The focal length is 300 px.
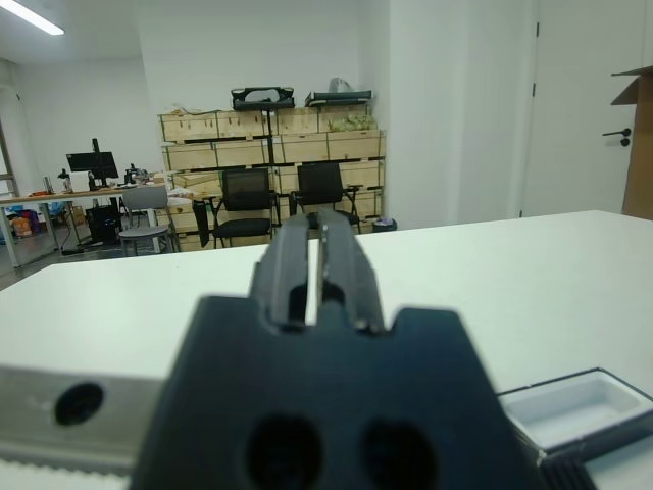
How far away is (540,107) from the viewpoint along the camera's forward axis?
2596 mm

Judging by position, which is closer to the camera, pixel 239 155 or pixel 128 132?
pixel 239 155

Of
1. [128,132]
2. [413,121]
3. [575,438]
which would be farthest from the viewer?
[128,132]

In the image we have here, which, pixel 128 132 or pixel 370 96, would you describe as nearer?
pixel 370 96

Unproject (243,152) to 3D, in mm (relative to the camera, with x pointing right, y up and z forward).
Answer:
(-696, 967, 3077)

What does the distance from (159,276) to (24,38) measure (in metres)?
4.75

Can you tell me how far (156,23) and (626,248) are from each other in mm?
3979

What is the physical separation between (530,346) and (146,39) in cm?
401.1

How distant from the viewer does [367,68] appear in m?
3.08

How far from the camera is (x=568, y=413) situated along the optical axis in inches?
8.28

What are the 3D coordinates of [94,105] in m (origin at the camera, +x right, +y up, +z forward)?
(-2.837, 1.849, 3.890)

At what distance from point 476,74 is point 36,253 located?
4.94 m

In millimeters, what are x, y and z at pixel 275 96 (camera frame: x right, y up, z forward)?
(-344, 1461, 2916)

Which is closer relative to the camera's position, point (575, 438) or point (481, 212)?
point (575, 438)

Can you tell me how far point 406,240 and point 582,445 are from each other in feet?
1.76

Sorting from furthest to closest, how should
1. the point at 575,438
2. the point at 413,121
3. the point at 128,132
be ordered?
the point at 128,132
the point at 413,121
the point at 575,438

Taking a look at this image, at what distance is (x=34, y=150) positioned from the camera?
12.946 feet

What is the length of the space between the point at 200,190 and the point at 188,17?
68.52 inches

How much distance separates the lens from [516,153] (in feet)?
9.56

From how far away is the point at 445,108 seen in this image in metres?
2.80

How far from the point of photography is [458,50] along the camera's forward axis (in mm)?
2665

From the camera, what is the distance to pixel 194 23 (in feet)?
9.97

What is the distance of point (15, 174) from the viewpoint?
3.92 meters
